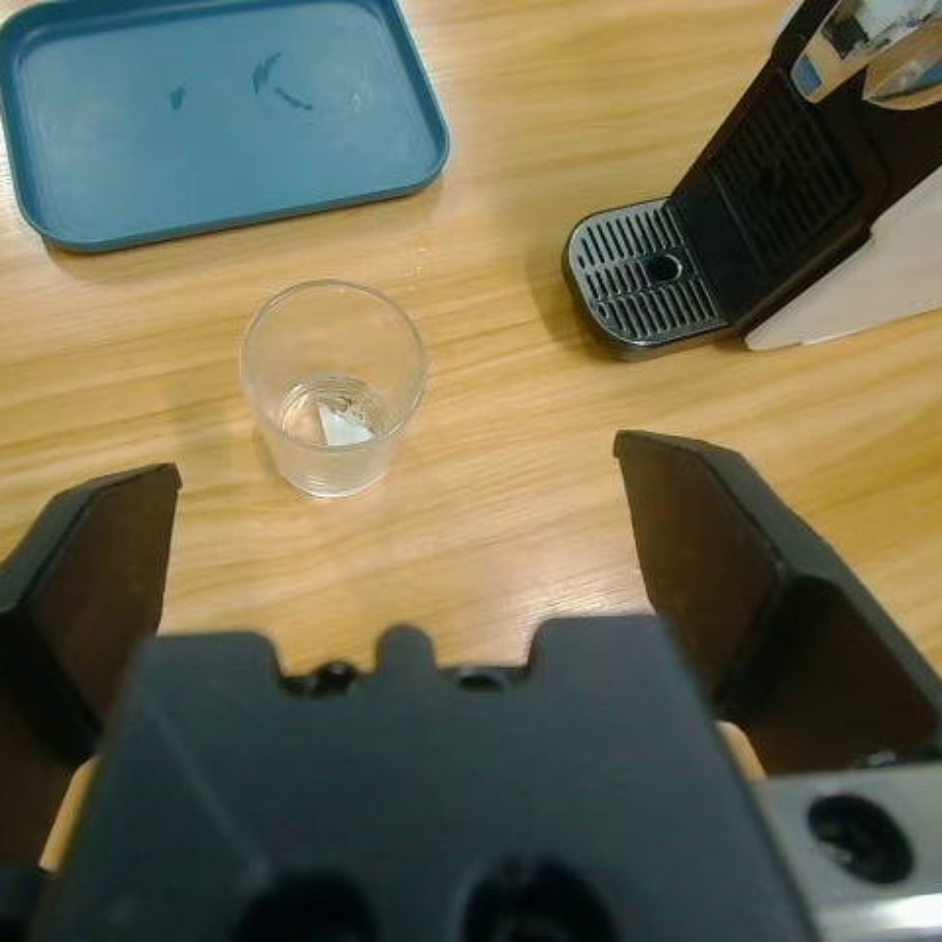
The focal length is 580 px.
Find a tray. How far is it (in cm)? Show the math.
Pixel: (163, 118)
Endpoints: (7, 139), (420, 62)
Size in pixels = √((420 - 7)² + (139 - 62)²) = 420 px
Physical size ≈ 24.2 cm
Depth = focal length · physical size / size in pixels = 580 · 24.2 / 420 = 33.4 cm
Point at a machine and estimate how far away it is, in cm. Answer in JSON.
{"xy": [838, 210], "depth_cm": 24.0}
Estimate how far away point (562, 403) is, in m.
0.322
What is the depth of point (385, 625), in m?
0.283
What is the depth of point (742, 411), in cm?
33.3
